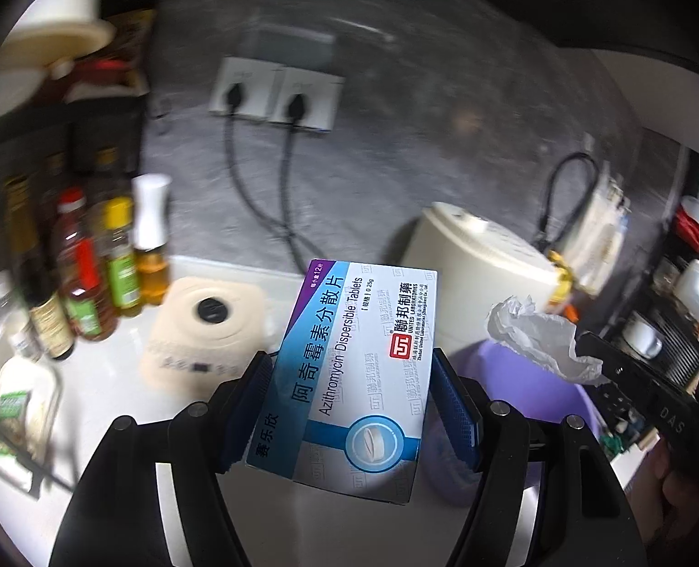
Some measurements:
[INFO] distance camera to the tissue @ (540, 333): 14.5 centimetres.
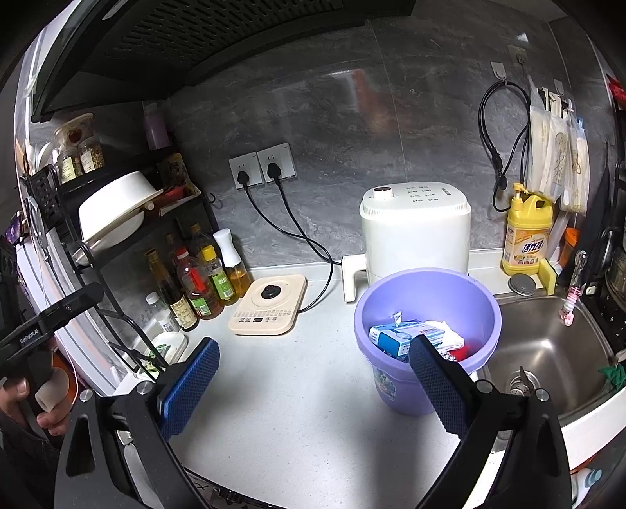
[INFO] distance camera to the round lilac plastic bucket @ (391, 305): 37.1 centimetres.
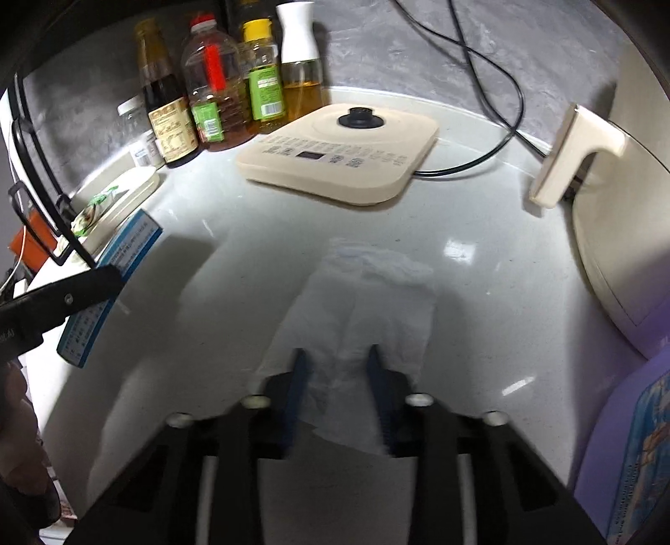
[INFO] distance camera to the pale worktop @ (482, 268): 16.3 centimetres.
